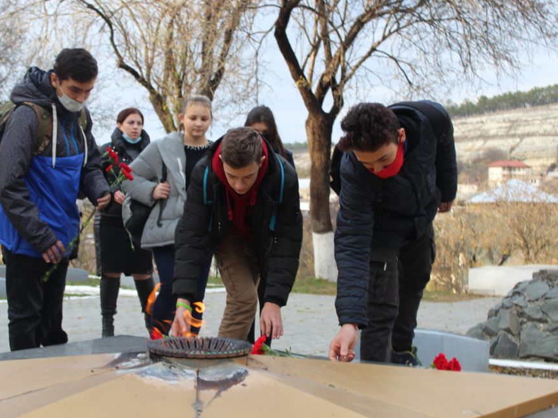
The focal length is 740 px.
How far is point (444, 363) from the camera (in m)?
2.902
